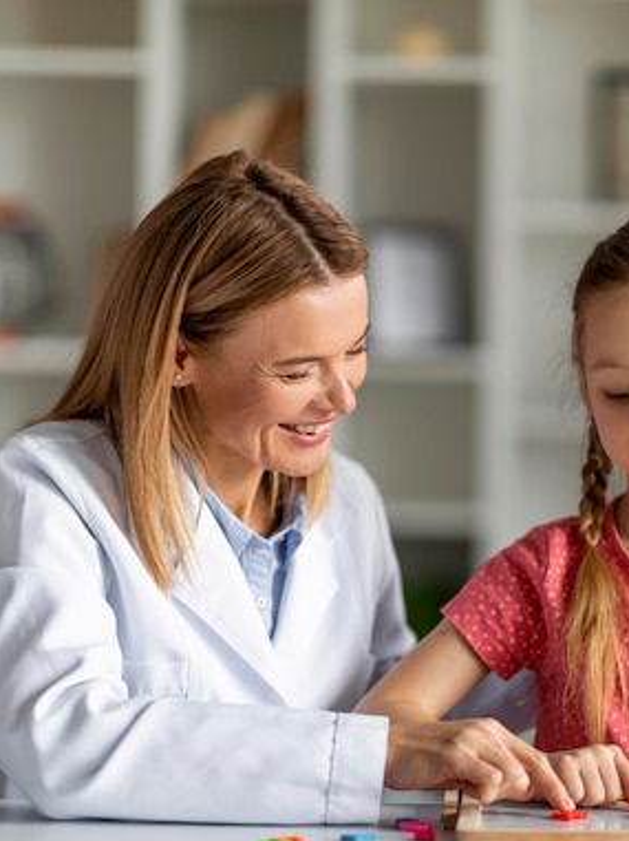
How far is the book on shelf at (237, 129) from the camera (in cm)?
441.8
